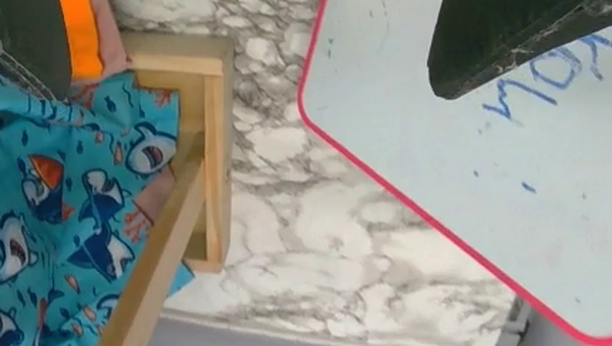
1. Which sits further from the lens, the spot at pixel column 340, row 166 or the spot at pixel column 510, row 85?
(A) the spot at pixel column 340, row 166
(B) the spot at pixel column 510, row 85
(A)
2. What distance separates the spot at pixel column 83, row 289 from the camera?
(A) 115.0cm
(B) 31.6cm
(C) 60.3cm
(C)
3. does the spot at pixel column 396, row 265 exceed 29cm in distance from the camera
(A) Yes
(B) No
(A)
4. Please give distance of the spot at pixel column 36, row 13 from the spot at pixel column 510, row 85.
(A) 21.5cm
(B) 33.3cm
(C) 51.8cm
(B)
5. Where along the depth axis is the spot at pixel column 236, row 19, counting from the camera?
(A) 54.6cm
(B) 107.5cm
(A)
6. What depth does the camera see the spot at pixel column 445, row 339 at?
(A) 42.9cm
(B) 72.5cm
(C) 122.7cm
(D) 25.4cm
(B)
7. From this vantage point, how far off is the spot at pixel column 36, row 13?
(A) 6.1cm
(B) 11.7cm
(B)
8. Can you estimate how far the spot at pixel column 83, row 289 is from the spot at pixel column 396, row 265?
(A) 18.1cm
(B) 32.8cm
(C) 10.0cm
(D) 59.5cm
(B)
